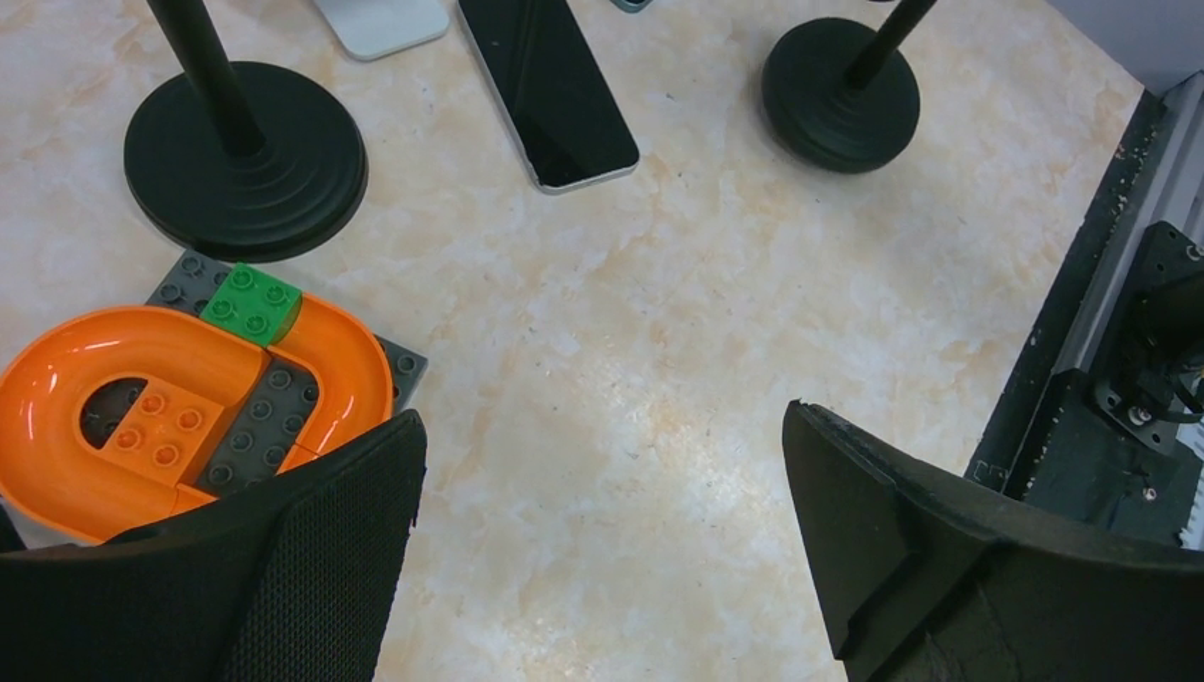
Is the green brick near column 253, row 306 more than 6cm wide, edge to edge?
no
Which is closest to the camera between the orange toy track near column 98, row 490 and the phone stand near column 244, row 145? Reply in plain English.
In this photo, of the orange toy track near column 98, row 490 and the phone stand near column 244, row 145, the one closer to the camera is the orange toy track.
